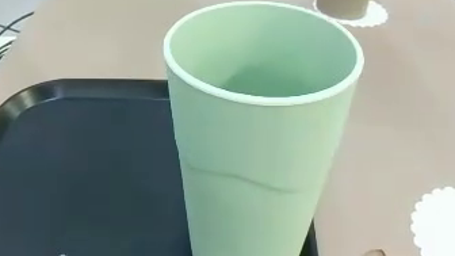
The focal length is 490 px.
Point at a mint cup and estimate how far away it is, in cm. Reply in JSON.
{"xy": [264, 73], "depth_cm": 25.7}
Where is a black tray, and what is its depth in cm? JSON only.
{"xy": [71, 172], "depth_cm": 37.5}
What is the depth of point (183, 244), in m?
0.324
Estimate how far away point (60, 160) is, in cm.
38.5
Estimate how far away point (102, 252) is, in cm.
31.9
